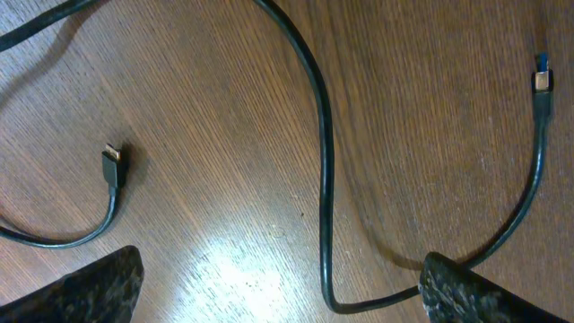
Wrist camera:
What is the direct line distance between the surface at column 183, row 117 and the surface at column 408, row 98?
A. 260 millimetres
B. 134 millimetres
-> B. 134 millimetres
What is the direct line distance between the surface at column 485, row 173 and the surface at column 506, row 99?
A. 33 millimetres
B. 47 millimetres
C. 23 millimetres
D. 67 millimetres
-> B. 47 millimetres
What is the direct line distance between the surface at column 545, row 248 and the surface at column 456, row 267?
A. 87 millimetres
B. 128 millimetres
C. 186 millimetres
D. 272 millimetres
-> C. 186 millimetres
